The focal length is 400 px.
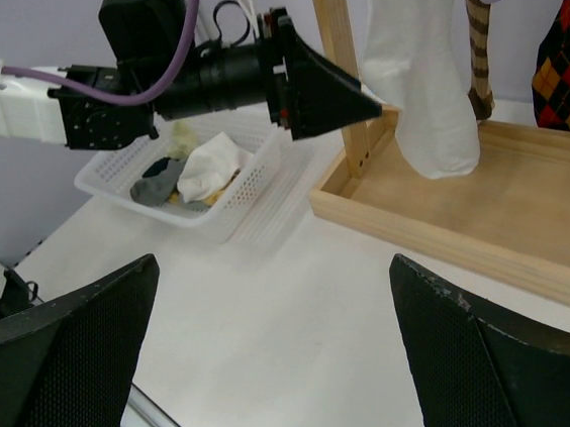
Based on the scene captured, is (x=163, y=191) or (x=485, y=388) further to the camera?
(x=163, y=191)

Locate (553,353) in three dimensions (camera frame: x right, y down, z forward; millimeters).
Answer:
(43, 22, 63)

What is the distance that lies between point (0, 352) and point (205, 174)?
2.119ft

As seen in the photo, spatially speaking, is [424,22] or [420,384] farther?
[424,22]

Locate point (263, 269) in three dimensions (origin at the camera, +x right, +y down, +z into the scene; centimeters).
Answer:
(-3.3, 8.3, 59.9)

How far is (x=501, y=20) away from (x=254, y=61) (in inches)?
19.81

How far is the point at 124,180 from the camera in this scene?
31.01 inches

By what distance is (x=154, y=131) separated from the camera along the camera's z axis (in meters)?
0.373

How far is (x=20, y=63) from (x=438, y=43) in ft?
2.478

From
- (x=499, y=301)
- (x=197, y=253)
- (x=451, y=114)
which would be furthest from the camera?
(x=197, y=253)

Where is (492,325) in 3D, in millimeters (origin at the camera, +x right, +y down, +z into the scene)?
(44, 24, 84)

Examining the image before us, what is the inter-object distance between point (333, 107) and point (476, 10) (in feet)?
0.634

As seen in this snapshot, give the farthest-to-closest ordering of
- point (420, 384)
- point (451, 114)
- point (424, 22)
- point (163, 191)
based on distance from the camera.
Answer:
1. point (163, 191)
2. point (451, 114)
3. point (424, 22)
4. point (420, 384)

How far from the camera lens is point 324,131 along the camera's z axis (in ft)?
1.170

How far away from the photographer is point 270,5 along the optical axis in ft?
2.841

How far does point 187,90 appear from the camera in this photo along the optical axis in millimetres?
357

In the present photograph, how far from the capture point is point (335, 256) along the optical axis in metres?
0.577

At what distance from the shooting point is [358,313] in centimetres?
51.1

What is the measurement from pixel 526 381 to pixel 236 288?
1.765 ft

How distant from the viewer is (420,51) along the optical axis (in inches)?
14.67

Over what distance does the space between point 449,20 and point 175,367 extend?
518mm

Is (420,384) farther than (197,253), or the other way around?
(197,253)

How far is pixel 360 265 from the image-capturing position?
1.819 feet
